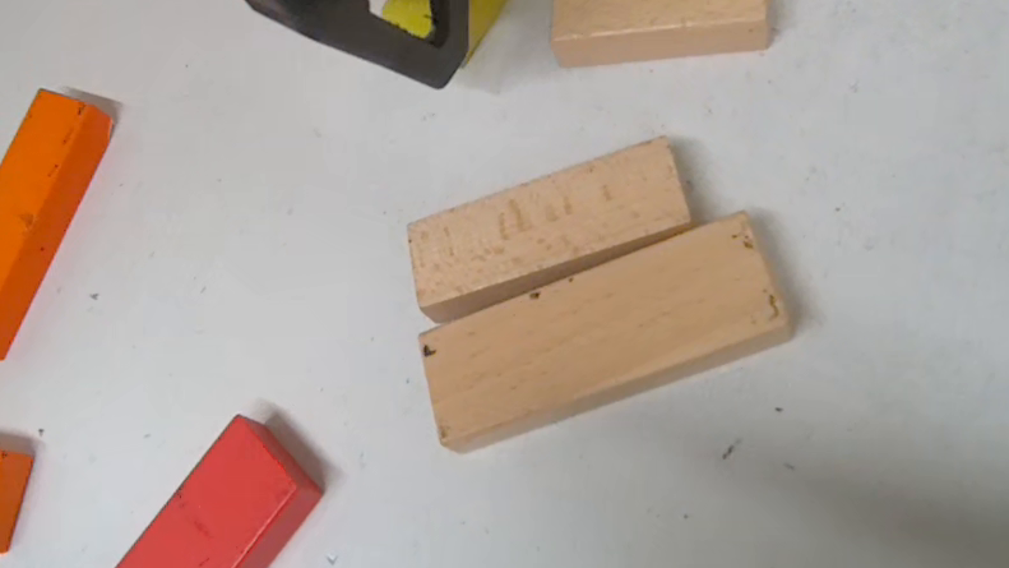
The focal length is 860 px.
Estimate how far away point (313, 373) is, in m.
0.256
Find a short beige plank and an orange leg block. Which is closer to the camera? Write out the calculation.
Short beige plank: at (671, 309), depth ≈ 21.2 cm
Orange leg block: at (50, 161), depth ≈ 31.1 cm
Comparison: 21.2 < 31.1
Closer to the camera: short beige plank
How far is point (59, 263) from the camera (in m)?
0.309
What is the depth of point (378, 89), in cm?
28.5
